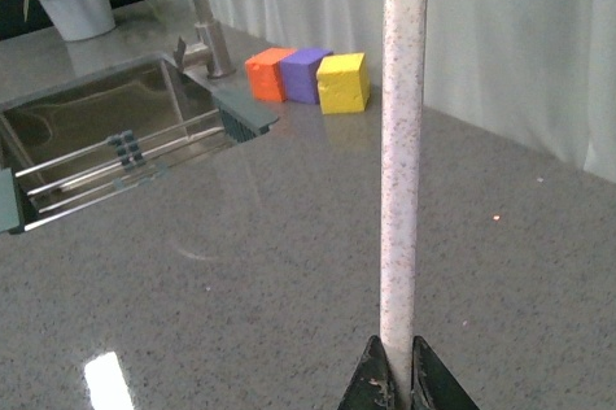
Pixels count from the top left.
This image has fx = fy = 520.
- Can you estimate how far the yellow block at x=344, y=86 is from the orange block at x=263, y=66?
- Close to 5.8 inches.
- Hey, how wide's the yellow block at x=344, y=86?
- Maybe 2.8 inches.
